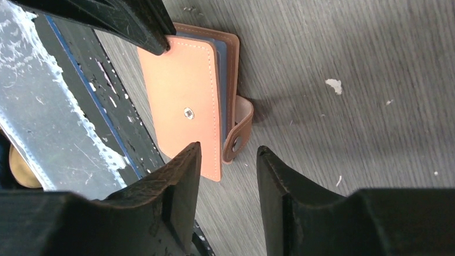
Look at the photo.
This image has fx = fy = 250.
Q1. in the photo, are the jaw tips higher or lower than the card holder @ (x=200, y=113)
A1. lower

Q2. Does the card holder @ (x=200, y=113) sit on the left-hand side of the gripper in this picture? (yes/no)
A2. yes

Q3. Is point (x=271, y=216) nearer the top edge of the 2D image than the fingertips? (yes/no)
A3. no

